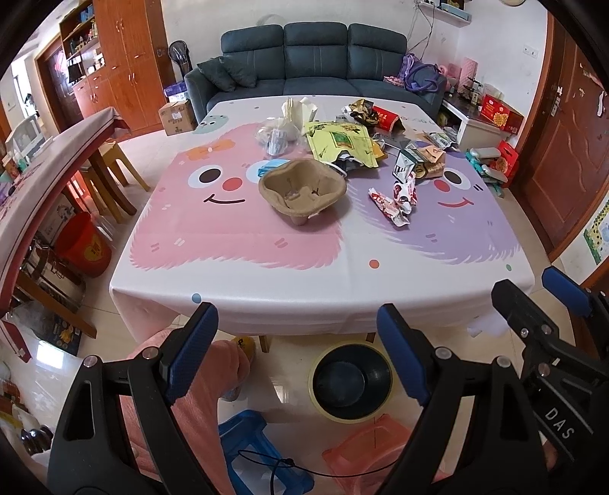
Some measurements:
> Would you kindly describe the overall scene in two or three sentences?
This is a home living area with a table in the middle, covered by a white cloth with pink and purple cartoon faces. Crumpled wrappers, bags and packaging are piled on the table. Cabinets, a door and seating are visible around the room, and black gripper parts appear in the foreground.
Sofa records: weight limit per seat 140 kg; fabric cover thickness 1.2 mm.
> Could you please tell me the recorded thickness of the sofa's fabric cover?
1.2 mm
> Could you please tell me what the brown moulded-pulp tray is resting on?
The tray is resting on the table covered with a cartoon-patterned tablecloth.
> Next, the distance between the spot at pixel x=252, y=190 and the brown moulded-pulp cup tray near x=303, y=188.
About 8.0 cm.
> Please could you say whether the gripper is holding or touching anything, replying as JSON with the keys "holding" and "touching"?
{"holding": null, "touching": null}
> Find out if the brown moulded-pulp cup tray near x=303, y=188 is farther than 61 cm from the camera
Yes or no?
No.
